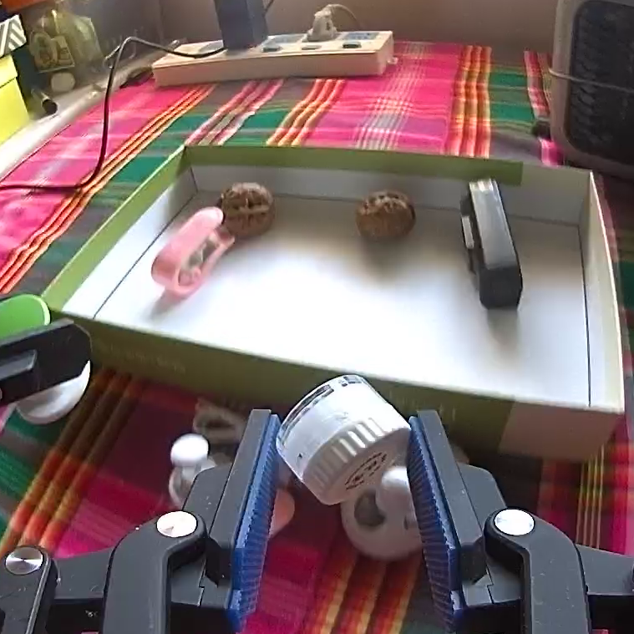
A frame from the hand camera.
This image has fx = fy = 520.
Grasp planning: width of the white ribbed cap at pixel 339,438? It's about 2.5 cm across.
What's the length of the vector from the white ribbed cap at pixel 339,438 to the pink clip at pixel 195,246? The distance is about 16.5 cm.
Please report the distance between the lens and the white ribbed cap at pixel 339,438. Estimated at 10.4 cm.
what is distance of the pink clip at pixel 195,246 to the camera I'd estimate 24.3 cm.
